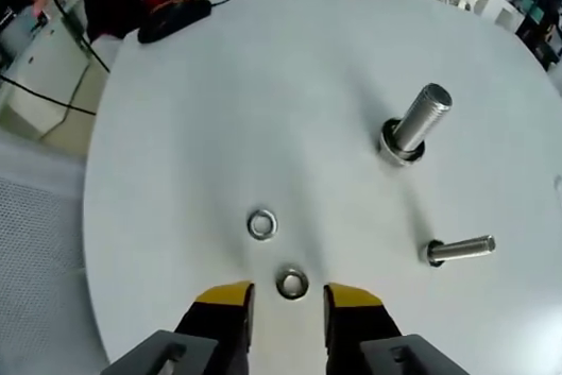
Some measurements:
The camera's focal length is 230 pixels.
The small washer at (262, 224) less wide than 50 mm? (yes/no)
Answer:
Yes
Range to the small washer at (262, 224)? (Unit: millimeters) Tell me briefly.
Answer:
In camera coordinates, the small washer at (262, 224) has a depth of 140 mm.
